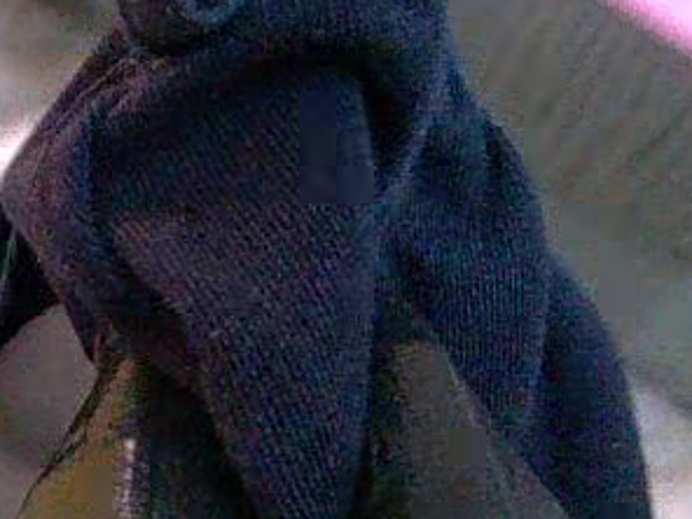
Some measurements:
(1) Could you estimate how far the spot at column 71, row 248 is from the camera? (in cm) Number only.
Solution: 7.0
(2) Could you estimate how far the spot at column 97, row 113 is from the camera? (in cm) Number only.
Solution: 7.2
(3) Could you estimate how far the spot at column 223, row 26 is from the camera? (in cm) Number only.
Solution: 7.0
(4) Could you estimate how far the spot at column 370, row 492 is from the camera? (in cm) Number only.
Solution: 6.2
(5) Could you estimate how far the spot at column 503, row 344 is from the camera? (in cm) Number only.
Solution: 10.9
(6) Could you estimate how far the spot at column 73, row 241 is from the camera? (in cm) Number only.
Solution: 7.0
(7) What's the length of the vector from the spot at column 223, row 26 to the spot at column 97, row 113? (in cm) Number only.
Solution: 1.2
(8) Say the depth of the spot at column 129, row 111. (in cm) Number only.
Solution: 7.0
